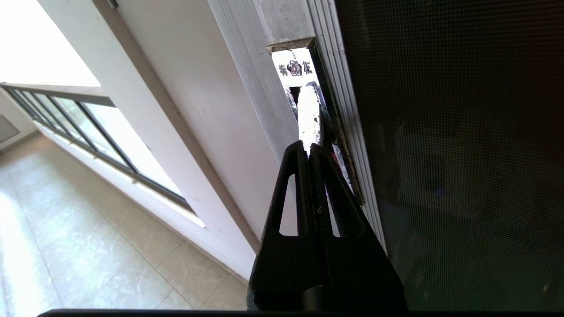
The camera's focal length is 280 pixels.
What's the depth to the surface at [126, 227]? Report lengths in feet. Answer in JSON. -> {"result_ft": 8.7}
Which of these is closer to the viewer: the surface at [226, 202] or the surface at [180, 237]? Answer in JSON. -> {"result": "surface at [226, 202]"}
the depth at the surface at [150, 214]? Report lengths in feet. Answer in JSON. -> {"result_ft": 8.9}
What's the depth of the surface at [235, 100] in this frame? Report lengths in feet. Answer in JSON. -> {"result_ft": 2.0}
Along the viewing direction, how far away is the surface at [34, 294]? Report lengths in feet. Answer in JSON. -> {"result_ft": 7.6}
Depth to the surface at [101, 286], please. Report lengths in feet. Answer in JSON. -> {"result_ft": 7.1}
